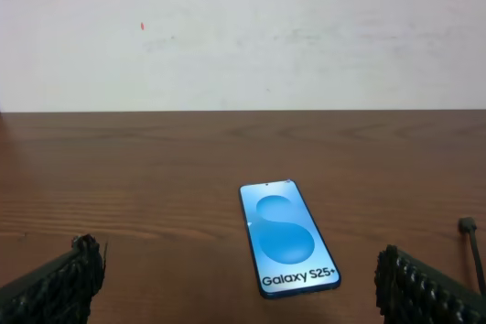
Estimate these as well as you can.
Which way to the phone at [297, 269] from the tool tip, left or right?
Right
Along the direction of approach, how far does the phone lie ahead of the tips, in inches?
About 5.2 in
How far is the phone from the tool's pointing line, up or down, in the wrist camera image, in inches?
Down 5.5 in
